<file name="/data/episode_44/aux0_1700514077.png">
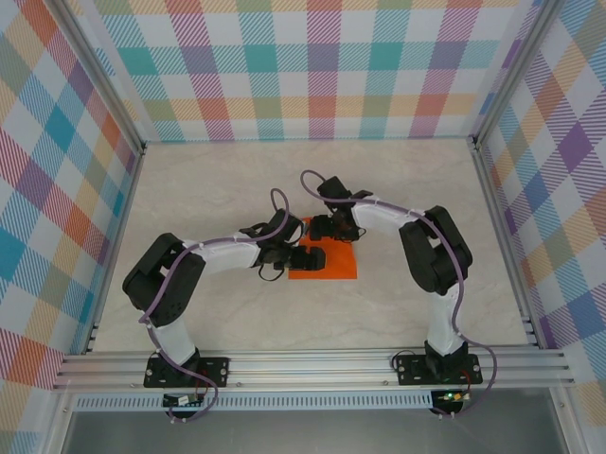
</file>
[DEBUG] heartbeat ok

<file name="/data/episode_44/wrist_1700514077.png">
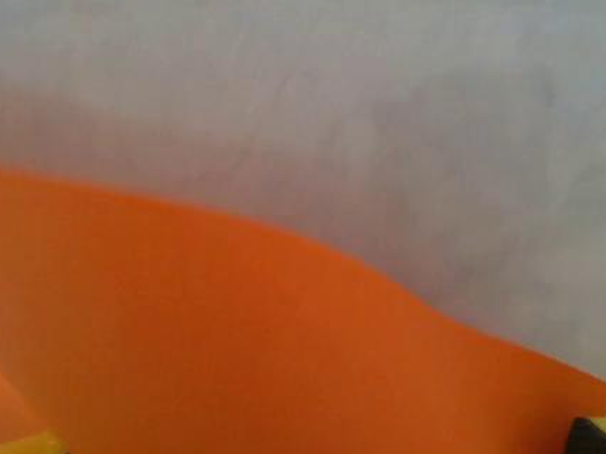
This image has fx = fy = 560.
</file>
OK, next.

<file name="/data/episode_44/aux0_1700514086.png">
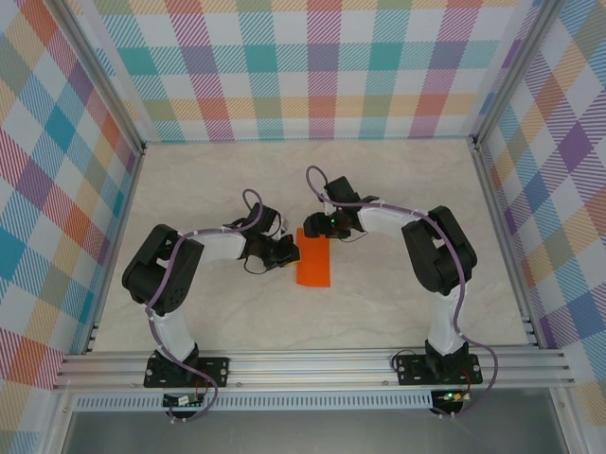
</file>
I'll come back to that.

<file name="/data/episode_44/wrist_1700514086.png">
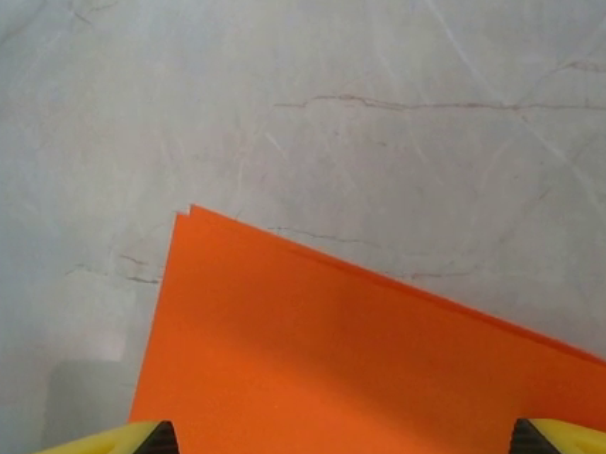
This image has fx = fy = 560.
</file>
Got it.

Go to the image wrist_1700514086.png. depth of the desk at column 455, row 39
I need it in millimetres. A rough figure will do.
Estimated at 96 mm.
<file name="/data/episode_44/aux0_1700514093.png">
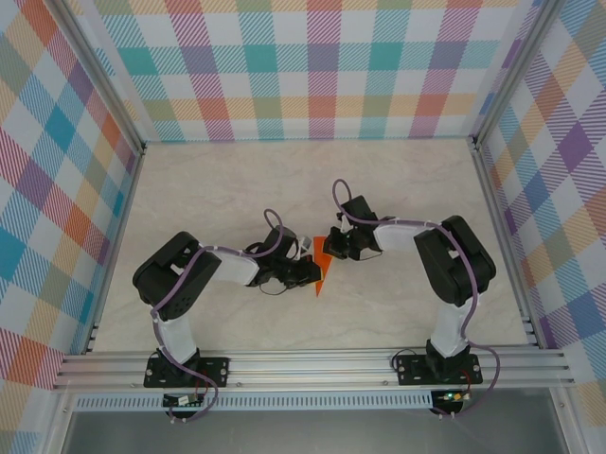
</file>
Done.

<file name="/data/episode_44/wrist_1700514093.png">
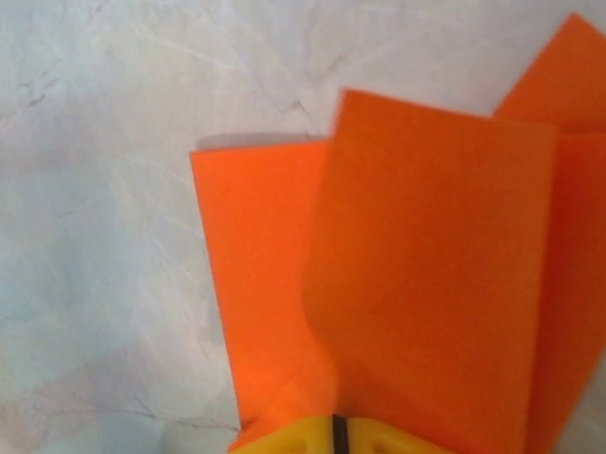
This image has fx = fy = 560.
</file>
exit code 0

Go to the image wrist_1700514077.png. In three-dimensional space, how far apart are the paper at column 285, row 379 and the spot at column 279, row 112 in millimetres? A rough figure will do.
~43 mm
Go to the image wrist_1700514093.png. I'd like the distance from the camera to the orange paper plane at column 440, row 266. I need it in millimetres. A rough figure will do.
Somewhere near 72 mm.
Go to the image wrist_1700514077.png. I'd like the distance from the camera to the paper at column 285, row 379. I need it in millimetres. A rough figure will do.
Looks like 87 mm.
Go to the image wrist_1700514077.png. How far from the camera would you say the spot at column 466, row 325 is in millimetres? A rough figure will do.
Estimated at 90 mm.
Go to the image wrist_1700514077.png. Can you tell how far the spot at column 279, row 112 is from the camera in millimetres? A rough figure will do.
Depth: 93 mm.
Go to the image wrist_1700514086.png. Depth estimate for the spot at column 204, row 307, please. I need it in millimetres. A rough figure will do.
Approximately 126 mm.
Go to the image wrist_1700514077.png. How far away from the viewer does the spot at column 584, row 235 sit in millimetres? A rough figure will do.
About 84 mm from the camera.
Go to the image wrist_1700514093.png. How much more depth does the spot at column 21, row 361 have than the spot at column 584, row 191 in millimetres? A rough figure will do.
It's 128 mm farther away.
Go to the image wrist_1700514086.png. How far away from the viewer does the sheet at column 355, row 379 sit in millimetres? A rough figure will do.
It's about 108 mm away.
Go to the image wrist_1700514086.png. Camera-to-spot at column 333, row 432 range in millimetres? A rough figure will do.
Maybe 112 mm.
